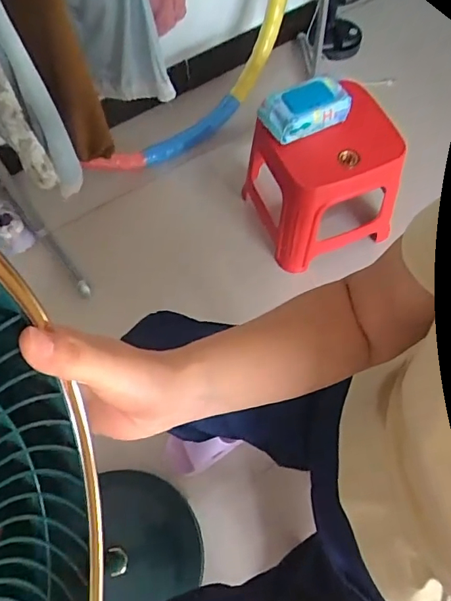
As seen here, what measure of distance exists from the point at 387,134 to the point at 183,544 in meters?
0.970

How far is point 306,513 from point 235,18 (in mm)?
1272

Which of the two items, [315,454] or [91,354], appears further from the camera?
[315,454]

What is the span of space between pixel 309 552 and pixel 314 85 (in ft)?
2.780

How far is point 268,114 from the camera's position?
3.163 feet

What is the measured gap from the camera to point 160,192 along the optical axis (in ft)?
4.263

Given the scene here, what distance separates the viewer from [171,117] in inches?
59.59

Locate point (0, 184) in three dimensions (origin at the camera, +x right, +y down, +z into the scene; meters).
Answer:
(-0.530, -0.273, 1.121)

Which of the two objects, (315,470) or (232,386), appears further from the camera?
(315,470)

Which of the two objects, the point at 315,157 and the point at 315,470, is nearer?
the point at 315,470

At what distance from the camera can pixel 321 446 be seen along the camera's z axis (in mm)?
618

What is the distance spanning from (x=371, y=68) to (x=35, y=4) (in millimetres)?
1214

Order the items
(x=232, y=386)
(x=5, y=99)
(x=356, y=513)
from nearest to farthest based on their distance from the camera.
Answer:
(x=232, y=386) < (x=356, y=513) < (x=5, y=99)

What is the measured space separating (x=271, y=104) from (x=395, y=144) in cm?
25.7

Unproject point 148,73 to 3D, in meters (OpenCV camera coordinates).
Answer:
(-0.142, -0.416, 0.874)

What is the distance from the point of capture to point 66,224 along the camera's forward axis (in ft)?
3.978

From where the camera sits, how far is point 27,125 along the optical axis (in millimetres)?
749

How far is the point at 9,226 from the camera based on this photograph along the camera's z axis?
1165mm

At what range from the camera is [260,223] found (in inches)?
50.03

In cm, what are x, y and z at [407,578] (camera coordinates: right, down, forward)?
(15.3, 23.4, 40.0)

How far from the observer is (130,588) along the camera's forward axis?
97.5 cm

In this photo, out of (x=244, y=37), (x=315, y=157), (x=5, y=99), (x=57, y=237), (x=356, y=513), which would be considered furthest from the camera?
(x=244, y=37)

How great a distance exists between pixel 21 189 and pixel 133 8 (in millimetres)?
494
